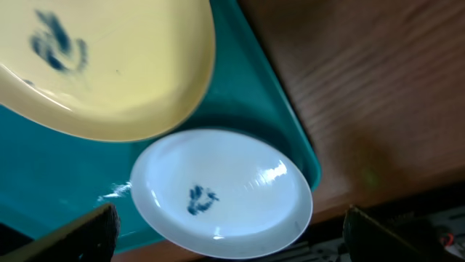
fingertips to the pale plate at (220,190) along approach axis: 13.8 cm.
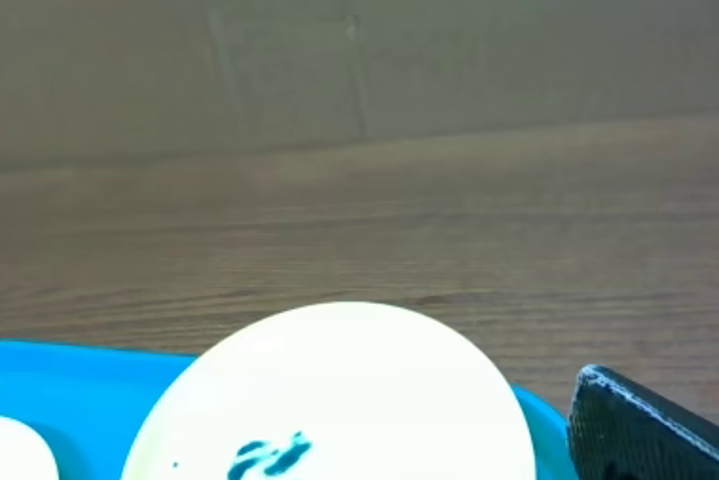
fingertips to the blue plate at (82,391) along approach axis: 22.8 cm.
